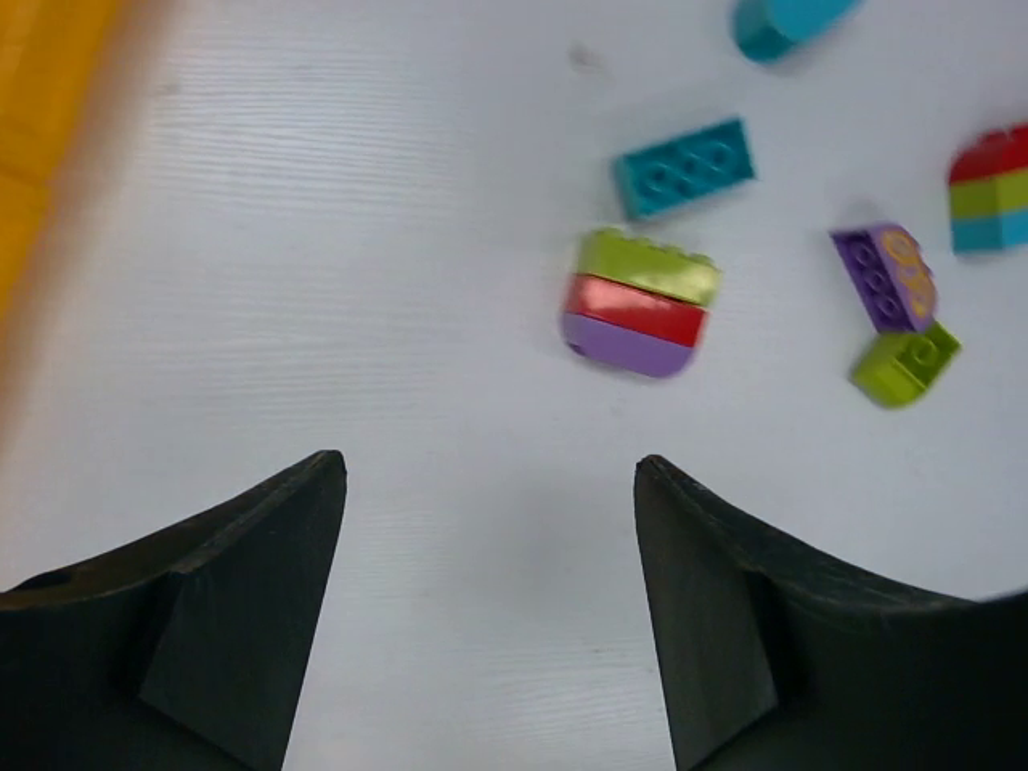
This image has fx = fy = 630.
real length of the purple lego at [890, 273] = 6.1 centimetres.
true width of the lime-green brick at [901, 365] = 5.1 centimetres.
depth at the lime-green brick at [901, 365] = 33.4 centimetres.
